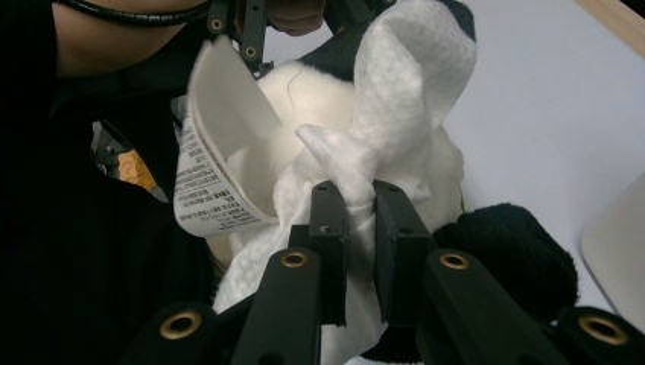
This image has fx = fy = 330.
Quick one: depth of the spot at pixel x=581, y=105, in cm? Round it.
Around 37 cm.
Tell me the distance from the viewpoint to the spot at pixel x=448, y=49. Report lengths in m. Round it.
0.10 m, roughly.
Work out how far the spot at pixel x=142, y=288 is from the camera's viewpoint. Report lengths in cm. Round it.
35 cm.
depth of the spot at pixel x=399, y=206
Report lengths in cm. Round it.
Its depth is about 9 cm.
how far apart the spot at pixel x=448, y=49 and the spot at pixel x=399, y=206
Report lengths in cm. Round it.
The distance is about 5 cm.
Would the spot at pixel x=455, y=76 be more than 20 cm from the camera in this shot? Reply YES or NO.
NO
